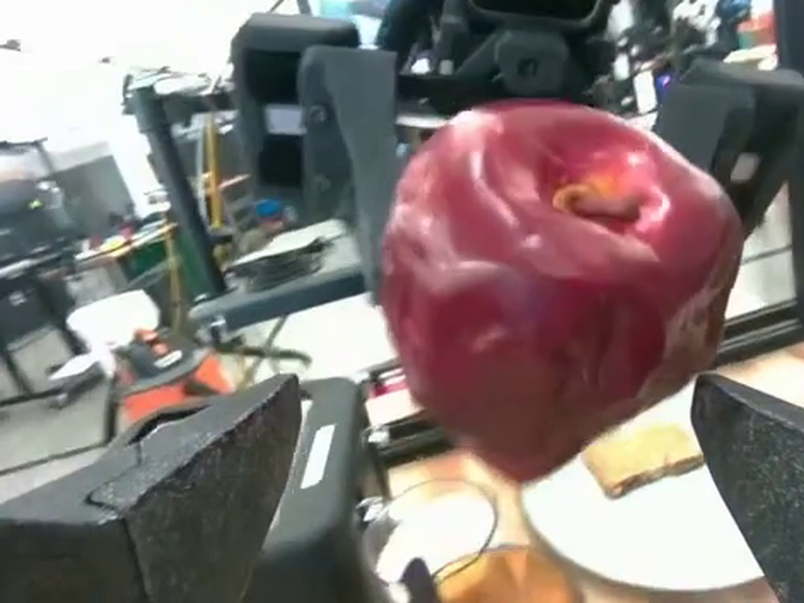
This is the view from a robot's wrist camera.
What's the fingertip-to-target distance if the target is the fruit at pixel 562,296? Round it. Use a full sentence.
The gap from the gripper tips to the fruit at pixel 562,296 is around 1 inch.

